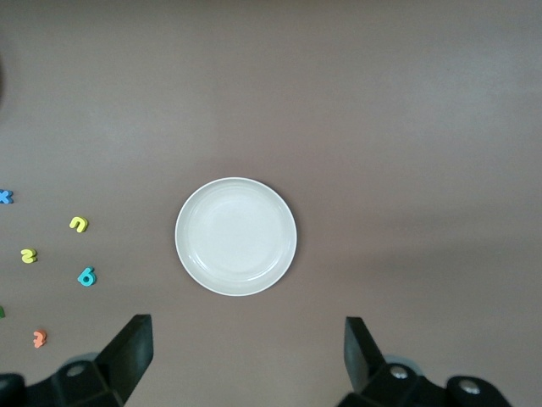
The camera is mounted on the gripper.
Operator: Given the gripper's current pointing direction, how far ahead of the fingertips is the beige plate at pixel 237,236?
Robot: The beige plate at pixel 237,236 is 39.1 centimeters ahead.
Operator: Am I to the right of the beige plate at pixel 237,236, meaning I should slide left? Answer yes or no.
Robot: yes
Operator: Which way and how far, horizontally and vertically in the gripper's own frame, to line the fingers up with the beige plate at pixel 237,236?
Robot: Move the gripper 4.6 centimeters to the left and 3.9 centimeters down.
